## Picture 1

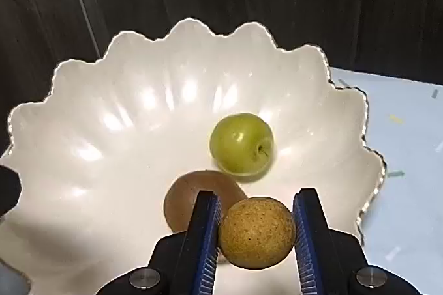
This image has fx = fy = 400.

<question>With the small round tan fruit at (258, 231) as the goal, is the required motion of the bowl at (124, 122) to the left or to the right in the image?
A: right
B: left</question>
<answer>A</answer>
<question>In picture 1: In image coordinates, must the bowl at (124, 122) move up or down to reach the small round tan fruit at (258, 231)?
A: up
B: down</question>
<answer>B</answer>
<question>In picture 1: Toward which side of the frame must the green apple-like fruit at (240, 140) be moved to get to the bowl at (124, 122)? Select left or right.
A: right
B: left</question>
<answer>B</answer>
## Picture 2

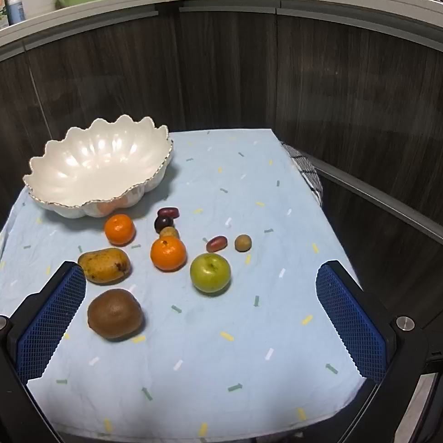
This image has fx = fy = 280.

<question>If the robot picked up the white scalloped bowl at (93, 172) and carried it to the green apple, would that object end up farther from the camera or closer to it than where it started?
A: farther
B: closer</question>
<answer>B</answer>
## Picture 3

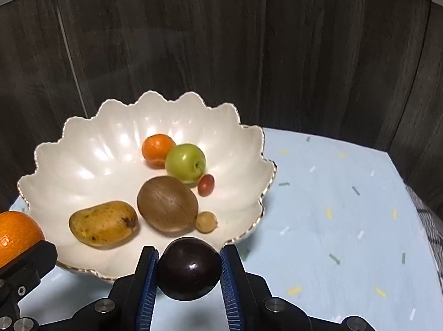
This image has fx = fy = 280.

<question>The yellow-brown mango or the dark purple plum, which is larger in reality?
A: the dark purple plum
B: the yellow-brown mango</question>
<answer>B</answer>
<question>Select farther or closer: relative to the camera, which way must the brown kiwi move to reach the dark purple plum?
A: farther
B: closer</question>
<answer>B</answer>
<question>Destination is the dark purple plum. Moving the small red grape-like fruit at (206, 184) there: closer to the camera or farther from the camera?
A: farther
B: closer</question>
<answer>B</answer>
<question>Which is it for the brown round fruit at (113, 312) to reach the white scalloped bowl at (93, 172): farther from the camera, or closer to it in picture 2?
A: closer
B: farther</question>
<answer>B</answer>
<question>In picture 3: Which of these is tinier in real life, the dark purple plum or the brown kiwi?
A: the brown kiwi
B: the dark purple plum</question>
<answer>B</answer>
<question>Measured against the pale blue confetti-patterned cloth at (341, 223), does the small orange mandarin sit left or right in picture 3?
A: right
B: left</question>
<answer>B</answer>
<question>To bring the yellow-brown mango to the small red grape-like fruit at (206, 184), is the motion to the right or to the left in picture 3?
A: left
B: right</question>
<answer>B</answer>
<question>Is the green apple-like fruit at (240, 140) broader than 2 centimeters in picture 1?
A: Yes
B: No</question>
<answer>A</answer>
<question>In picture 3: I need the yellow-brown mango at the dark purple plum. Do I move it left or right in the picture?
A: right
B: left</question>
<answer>A</answer>
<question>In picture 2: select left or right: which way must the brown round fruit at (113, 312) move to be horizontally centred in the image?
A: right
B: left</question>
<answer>A</answer>
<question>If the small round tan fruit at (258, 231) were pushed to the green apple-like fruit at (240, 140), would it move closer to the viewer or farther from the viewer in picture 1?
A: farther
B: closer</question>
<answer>A</answer>
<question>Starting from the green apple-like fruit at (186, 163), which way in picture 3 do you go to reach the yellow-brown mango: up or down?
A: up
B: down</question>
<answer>B</answer>
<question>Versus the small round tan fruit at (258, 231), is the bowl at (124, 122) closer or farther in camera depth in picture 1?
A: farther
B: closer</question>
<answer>A</answer>
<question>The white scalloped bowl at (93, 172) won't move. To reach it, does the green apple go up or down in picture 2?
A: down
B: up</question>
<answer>B</answer>
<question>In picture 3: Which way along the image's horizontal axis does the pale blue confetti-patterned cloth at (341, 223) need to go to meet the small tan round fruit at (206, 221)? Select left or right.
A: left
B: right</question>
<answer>A</answer>
